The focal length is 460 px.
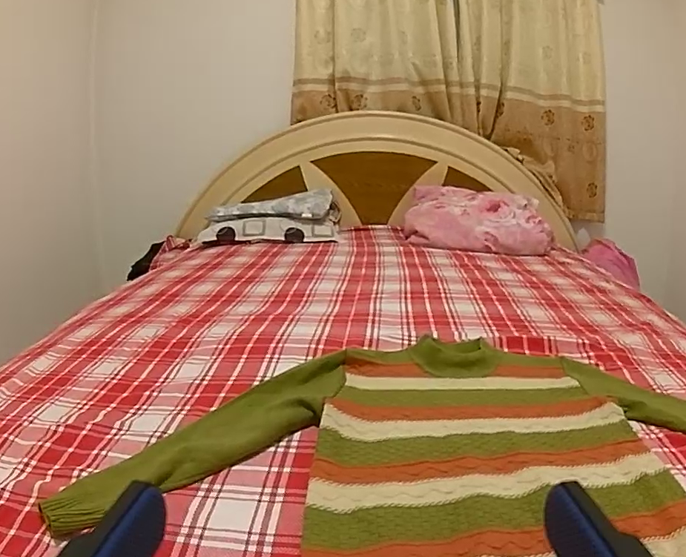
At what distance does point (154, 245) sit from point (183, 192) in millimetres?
296

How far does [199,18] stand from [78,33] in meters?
0.646

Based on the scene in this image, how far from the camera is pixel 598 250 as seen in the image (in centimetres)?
183.6

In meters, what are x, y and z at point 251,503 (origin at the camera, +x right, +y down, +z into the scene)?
(-0.092, 0.217, 0.396)

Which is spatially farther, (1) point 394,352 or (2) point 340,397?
(1) point 394,352

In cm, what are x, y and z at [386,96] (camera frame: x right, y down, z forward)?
(19.3, -84.3, 195.9)

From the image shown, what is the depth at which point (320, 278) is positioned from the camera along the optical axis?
1.214m

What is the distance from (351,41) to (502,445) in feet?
6.296

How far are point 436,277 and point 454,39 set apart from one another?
1.295 metres

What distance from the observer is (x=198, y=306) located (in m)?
1.030

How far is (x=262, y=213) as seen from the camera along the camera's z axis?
1.794 m

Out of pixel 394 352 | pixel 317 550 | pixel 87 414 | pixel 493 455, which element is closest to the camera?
pixel 317 550

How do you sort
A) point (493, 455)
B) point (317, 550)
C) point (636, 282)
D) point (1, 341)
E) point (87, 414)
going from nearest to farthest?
point (317, 550) < point (493, 455) < point (87, 414) < point (1, 341) < point (636, 282)

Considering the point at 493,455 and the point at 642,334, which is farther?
the point at 642,334

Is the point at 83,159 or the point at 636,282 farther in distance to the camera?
the point at 83,159

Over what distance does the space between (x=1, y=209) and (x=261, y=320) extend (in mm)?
1403

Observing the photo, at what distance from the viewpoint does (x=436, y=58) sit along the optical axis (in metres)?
1.868

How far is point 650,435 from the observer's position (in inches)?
18.33

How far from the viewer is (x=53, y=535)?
1.064 feet

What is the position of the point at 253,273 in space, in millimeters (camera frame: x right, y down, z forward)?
(-263, -19, 1320)

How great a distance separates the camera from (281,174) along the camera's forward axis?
204.7 centimetres

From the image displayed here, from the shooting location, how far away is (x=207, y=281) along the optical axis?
123.9cm

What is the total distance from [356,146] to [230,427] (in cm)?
167.1
